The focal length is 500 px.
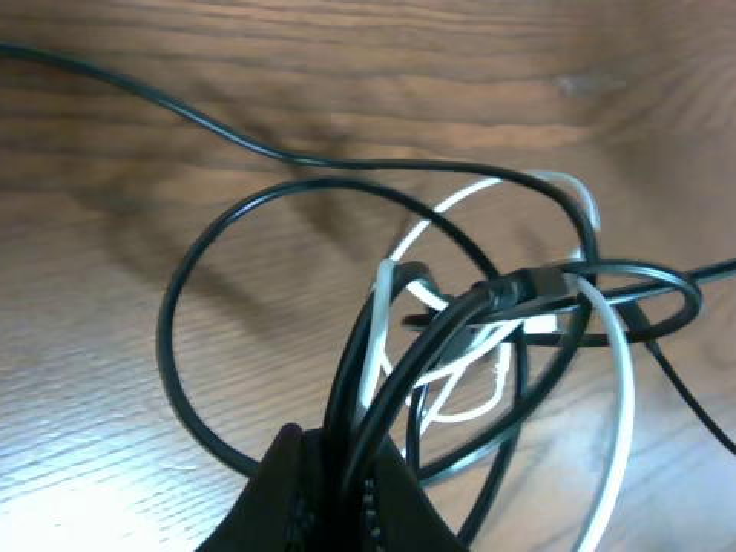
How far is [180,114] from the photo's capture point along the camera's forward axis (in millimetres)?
201

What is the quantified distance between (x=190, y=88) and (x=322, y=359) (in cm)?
13.3

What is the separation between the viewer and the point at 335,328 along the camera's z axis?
23.9 centimetres

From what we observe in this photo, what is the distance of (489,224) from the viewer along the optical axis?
0.992 ft

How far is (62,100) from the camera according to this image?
177 millimetres

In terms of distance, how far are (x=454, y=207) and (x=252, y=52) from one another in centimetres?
13.6

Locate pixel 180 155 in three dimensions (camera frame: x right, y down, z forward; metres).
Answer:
(-0.078, -0.050, 0.201)

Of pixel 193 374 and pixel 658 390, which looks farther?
pixel 658 390

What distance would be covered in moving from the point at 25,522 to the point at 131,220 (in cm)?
11.4

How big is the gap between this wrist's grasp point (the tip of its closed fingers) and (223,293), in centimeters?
12.9

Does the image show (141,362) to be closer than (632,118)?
Yes

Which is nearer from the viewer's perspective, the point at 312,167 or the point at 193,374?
the point at 193,374

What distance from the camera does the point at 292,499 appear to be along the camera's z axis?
6.8 centimetres

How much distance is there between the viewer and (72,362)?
0.575 ft

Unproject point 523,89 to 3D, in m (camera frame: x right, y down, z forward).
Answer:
(0.099, -0.120, 0.327)

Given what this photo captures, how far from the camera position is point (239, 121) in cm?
21.7

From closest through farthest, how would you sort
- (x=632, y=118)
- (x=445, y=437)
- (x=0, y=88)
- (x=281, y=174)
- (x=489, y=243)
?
(x=0, y=88)
(x=281, y=174)
(x=445, y=437)
(x=489, y=243)
(x=632, y=118)

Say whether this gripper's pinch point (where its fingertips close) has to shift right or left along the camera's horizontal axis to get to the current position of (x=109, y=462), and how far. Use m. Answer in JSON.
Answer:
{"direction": "left", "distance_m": 0.090}

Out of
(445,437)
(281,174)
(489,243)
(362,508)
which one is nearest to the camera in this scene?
(362,508)

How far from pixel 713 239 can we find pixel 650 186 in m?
0.110

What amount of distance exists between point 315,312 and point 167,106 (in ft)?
0.358

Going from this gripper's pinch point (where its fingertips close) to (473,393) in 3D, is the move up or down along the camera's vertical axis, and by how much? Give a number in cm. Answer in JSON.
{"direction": "down", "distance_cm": 3.3}

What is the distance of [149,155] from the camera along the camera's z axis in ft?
0.637

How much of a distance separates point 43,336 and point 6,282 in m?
0.022

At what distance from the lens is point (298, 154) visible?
23.1 centimetres

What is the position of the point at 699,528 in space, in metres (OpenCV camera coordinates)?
(0.274, 0.209, 0.428)

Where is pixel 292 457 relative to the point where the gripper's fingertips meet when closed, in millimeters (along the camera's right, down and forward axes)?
(-5, -5, -17)
